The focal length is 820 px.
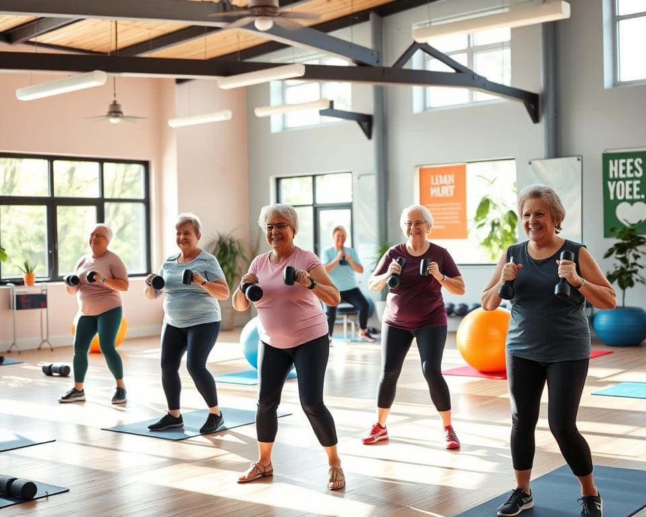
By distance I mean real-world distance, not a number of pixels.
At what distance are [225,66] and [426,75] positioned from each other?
6.75 ft

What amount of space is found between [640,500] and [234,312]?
29.2 ft

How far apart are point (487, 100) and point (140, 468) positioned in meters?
7.15

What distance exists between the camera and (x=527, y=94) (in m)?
9.34

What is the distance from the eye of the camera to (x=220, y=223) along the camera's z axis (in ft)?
39.2

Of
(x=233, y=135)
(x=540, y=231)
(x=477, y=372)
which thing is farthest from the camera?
(x=233, y=135)

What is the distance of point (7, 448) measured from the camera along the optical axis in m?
4.70

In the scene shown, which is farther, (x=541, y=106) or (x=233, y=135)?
(x=233, y=135)

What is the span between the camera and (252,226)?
1241cm

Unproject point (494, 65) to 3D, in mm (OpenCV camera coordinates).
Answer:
(2077, -2339, 9969)

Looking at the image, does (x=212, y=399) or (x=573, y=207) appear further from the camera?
(x=573, y=207)

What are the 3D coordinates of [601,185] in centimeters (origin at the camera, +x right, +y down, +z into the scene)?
(310, -81, 914)

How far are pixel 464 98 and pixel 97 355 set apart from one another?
17.7ft

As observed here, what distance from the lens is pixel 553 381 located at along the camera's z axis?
122 inches

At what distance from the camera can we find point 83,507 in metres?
3.58

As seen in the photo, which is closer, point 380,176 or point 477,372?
point 477,372

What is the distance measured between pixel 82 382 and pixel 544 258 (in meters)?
4.24

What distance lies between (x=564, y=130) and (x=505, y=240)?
1481 mm

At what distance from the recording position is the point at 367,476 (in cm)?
397

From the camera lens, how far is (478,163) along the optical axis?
10.2 metres

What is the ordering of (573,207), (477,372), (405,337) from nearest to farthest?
(405,337), (477,372), (573,207)

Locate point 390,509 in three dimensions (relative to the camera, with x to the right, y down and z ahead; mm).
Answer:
(284, 1053, 3453)

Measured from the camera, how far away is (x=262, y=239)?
40.5 ft
